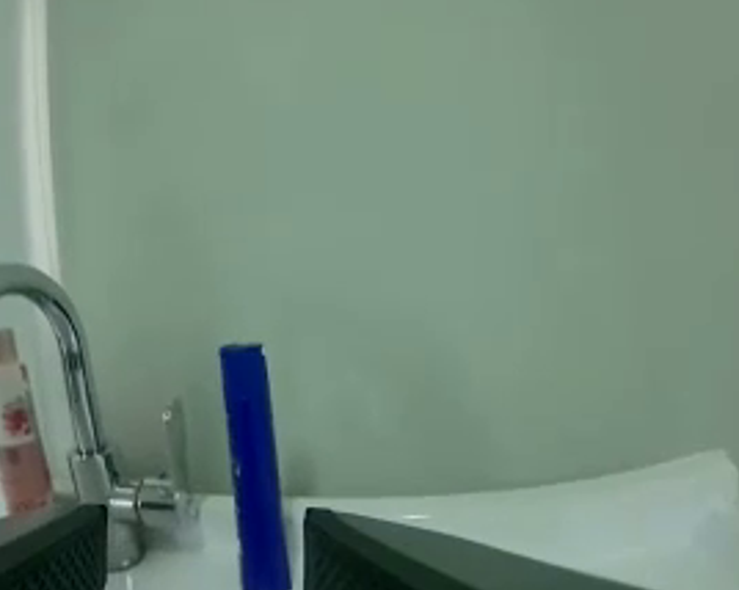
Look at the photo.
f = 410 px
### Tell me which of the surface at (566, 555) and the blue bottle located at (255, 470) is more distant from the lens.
surface at (566, 555)

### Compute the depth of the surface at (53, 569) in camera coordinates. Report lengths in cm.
5.3

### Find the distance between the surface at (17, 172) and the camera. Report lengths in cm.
46.3

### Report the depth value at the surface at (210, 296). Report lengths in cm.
48.3

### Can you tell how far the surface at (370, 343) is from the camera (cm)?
47.3

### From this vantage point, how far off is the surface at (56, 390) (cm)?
48.9

